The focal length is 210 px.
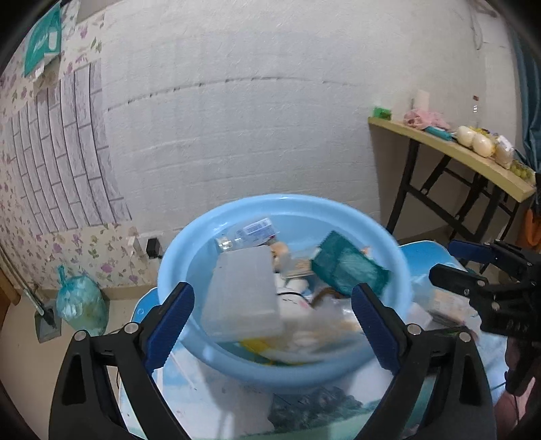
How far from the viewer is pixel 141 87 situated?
16.03 inches

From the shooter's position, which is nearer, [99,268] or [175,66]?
[175,66]

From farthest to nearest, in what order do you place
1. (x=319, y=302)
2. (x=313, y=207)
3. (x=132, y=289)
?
1. (x=132, y=289)
2. (x=313, y=207)
3. (x=319, y=302)

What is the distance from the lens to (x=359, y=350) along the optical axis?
11.5 centimetres

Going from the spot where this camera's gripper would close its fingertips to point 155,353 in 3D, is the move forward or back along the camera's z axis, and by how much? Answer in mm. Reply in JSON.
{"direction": "back", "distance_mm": 70}

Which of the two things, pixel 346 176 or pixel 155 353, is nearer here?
pixel 155 353

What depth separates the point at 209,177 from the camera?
0.629 m

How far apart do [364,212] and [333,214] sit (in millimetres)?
681

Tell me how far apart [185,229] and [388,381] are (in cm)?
29.9

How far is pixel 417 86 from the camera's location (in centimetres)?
55.7

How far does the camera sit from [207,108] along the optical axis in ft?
1.664

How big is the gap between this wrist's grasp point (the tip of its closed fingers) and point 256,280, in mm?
51

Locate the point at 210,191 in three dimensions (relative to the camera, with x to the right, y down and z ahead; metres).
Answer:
(-0.203, -0.116, 0.657)

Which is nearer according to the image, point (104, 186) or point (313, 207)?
point (313, 207)

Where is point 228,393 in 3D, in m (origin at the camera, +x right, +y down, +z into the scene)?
(-0.045, 0.171, 0.159)

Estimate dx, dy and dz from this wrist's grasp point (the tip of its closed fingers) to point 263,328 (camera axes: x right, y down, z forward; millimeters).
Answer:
(-6, 42, 11)

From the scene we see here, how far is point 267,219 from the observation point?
11.06 inches

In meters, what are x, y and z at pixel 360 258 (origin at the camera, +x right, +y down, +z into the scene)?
(0.093, 0.033, 0.201)

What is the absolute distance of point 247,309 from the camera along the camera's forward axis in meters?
0.142

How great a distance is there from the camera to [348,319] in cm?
15.4

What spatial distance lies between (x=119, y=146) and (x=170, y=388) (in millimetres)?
648

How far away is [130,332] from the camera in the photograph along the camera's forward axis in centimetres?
6.1

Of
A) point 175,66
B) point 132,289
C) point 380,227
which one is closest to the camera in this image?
point 380,227

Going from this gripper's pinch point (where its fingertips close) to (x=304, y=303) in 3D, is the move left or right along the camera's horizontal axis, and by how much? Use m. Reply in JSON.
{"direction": "right", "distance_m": 0.033}

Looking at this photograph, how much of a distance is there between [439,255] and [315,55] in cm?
63.4

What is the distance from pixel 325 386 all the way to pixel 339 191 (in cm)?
71.8

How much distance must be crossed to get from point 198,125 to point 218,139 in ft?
0.253
